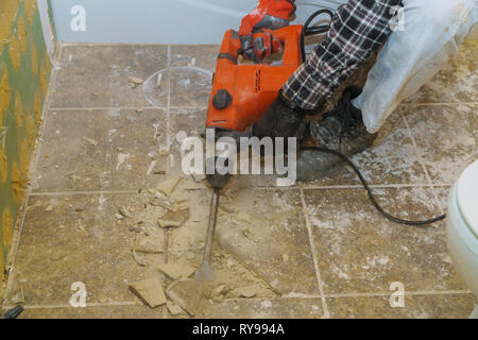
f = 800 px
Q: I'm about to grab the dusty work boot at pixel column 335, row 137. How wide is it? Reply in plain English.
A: 12cm wide.
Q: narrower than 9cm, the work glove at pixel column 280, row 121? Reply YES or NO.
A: NO.
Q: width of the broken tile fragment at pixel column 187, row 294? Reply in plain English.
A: Probably around 7cm.
